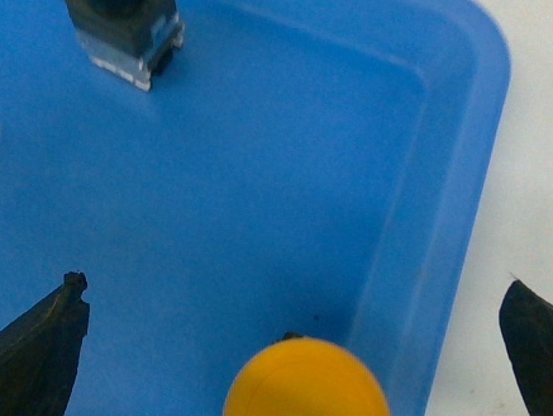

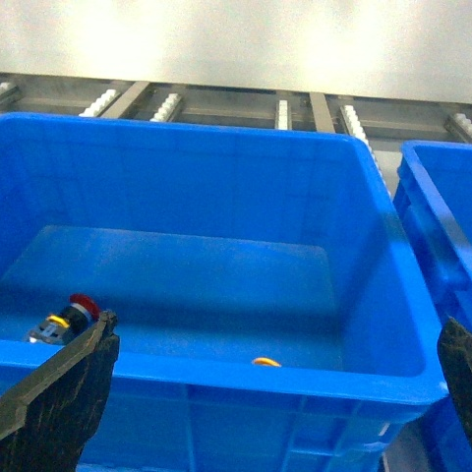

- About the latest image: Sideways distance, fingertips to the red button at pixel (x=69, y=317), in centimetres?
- Something like 18.6 cm to the left.
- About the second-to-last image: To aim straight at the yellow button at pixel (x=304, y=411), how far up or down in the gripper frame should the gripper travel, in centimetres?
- 3.1 cm down.
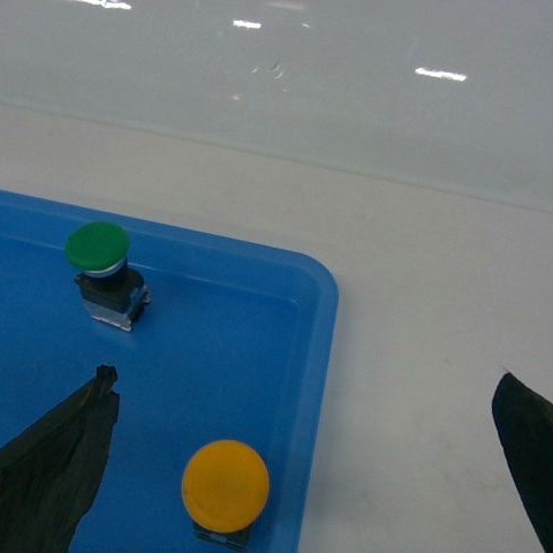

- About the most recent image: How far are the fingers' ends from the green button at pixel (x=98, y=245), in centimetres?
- 21.1 cm from the fingertips.
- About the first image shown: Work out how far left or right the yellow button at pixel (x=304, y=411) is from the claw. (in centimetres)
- Just about 0.3 cm to the right.
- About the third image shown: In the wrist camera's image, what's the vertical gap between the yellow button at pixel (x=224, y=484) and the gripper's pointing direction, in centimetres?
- Offset is 10.4 cm down.
